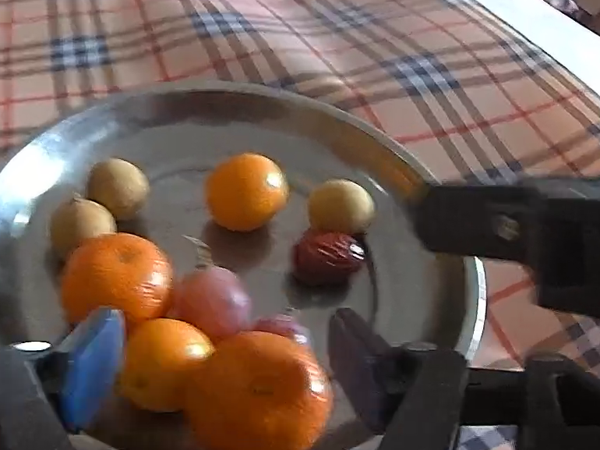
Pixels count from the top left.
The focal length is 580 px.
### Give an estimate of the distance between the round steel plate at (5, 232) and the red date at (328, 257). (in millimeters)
Around 135 mm

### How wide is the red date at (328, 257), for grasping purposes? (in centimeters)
Around 3.1 cm

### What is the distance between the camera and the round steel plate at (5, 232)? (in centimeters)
Around 22.8 cm

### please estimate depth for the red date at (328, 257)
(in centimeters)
Around 23.8 cm

